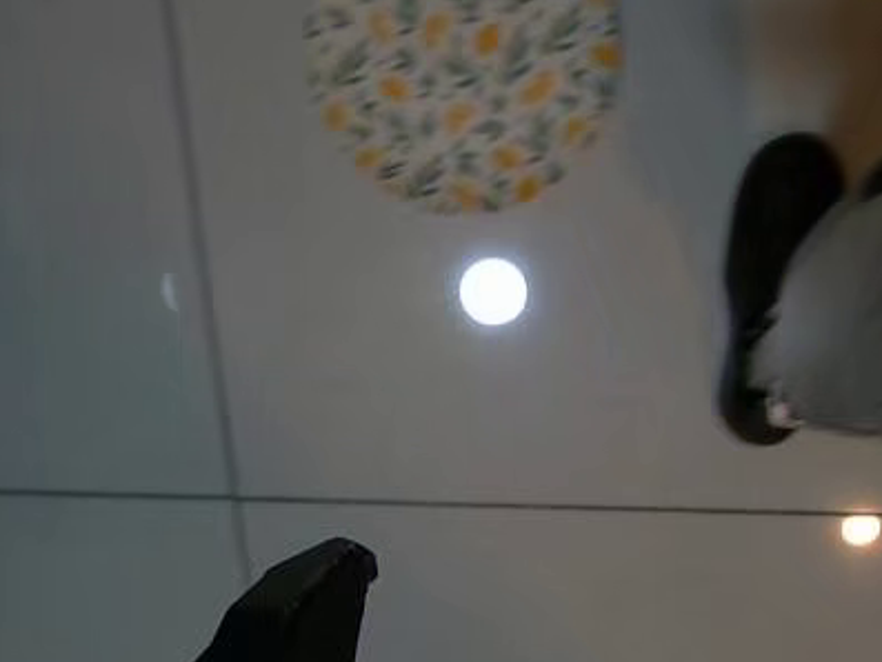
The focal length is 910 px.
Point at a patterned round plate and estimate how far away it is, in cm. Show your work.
Position in the image: (463, 34)
Edge pixels: (309, 65), (620, 65)
Size in pixels = 620 - 309 = 311 px
True size ≈ 19.8 cm
Depth = focal length × true size / size in pixels = 910 × 19.8 / 311 = 57.9 cm
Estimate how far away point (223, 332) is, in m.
0.639
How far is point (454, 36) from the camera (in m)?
0.566
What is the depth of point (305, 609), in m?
0.086
